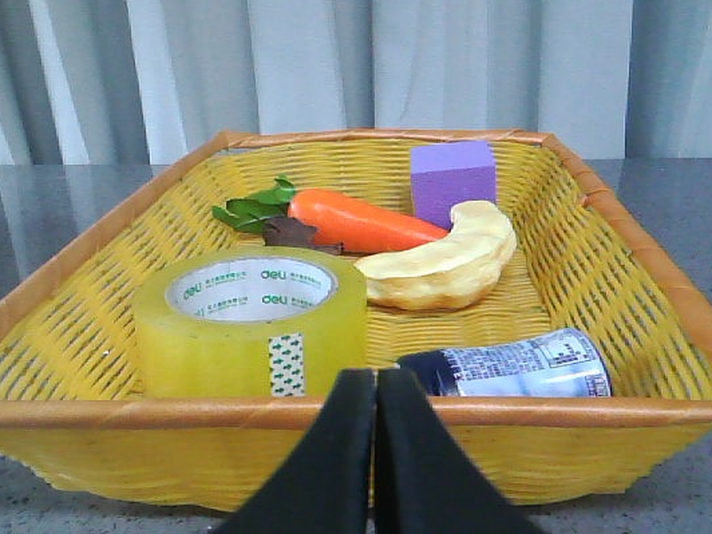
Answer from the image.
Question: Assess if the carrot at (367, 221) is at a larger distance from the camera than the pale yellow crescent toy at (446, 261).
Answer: Yep

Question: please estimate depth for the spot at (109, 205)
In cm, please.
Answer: Roughly 60.6 cm

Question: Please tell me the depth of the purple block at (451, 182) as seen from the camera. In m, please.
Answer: Roughly 0.450 m

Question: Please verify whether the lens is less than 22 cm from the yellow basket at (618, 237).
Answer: Nope

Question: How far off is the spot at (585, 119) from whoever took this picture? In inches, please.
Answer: Roughly 27.2 in

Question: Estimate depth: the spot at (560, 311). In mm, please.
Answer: Roughly 360 mm

